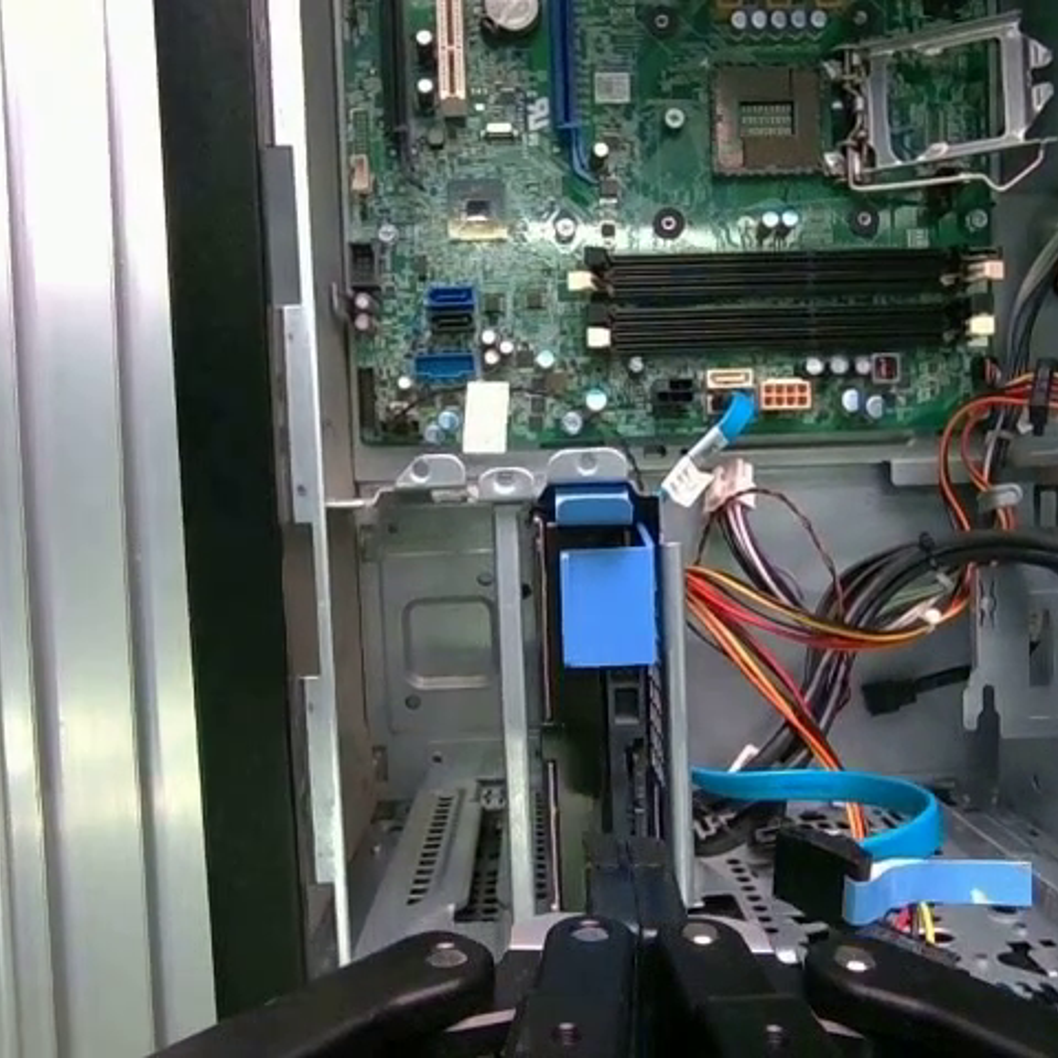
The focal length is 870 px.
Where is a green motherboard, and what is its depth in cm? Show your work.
Pixel: (543, 142)
Edge pixels: (351, 223), (988, 223)
Apparent span = 988 - 351 = 637 px
True span ≈ 24.3 cm
Depth = focal length * true span / apparent span = 870 * 24.3 / 637 = 33.2 cm
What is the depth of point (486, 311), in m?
0.33
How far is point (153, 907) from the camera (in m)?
0.36
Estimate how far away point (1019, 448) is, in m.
0.32
